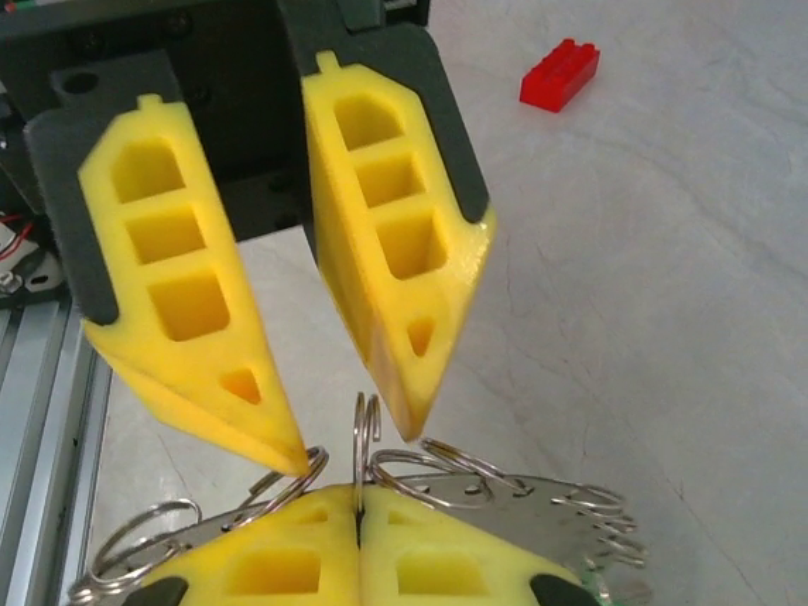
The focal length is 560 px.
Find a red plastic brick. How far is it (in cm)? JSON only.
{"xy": [564, 71], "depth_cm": 40.0}
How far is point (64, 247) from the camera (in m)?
0.086
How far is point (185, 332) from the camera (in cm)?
9.3
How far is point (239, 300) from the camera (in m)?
0.087
